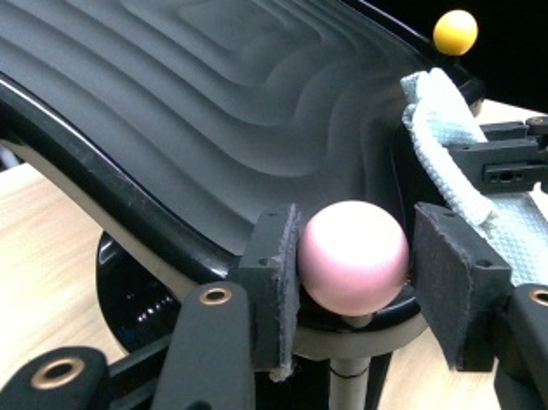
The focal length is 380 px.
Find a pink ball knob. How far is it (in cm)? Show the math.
Pixel: (354, 256)
Edges: (312, 217), (393, 298)
Size in the image = √((393 - 312)² + (298 - 217)²) = 115 px
Physical size ≈ 2.9 cm
Depth = focal length · physical size / size in the image = 380 · 2.9 / 115 = 9.6 cm
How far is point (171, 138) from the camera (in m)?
0.151
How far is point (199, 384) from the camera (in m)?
0.049
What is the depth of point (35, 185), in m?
0.357
